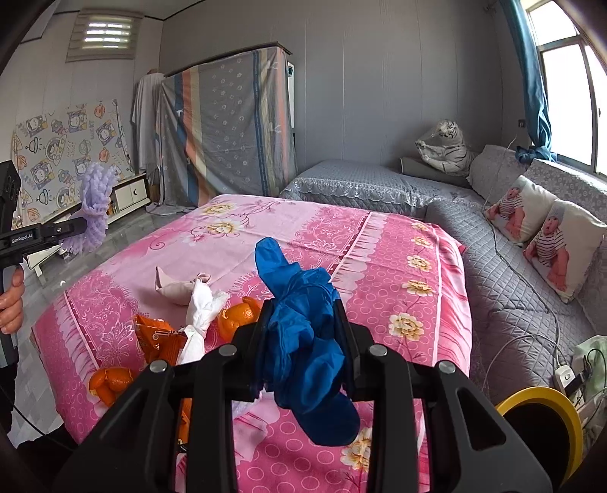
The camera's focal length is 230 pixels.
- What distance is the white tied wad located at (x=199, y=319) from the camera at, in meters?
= 0.26
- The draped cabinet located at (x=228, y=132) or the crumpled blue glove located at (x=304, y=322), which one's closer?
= crumpled blue glove
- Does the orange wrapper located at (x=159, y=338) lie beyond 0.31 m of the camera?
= No
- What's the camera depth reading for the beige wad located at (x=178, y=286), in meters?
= 0.31
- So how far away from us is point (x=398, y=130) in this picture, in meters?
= 1.99
